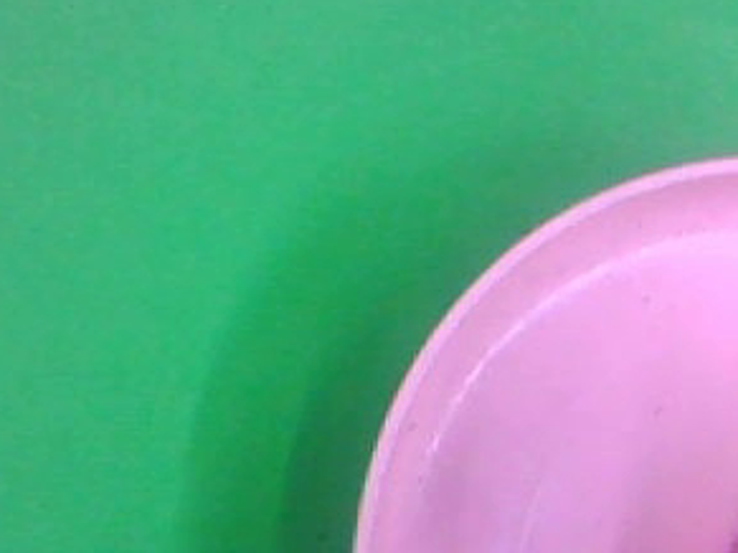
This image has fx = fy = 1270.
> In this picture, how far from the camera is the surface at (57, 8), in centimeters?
28.7 centimeters
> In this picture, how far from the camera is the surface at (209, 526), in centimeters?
27.2 centimeters
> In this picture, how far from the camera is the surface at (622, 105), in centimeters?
31.8 centimeters
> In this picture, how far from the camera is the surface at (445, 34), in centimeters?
31.0 centimeters
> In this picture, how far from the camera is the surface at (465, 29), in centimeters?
31.2 centimeters
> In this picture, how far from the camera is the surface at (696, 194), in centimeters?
29.2 centimeters
